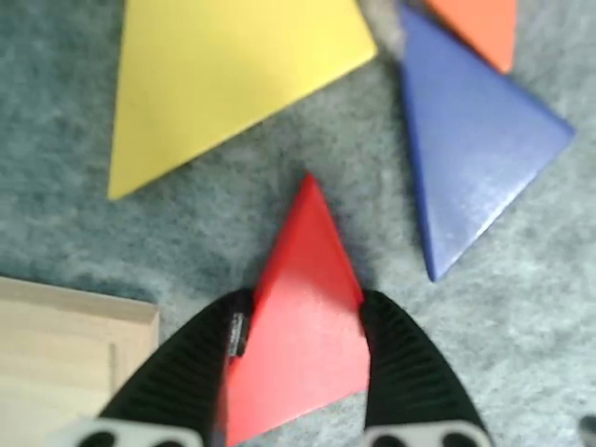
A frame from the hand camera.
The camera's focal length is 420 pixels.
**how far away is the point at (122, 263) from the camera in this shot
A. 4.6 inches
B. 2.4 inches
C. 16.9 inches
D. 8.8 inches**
A

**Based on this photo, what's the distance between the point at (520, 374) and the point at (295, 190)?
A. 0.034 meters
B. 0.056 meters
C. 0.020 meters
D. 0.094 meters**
D

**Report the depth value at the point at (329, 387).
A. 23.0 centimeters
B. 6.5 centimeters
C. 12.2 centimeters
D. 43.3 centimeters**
C

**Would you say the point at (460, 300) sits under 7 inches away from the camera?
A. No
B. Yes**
B

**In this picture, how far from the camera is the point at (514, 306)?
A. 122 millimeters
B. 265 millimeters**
A

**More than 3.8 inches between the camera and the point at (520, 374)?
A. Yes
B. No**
A

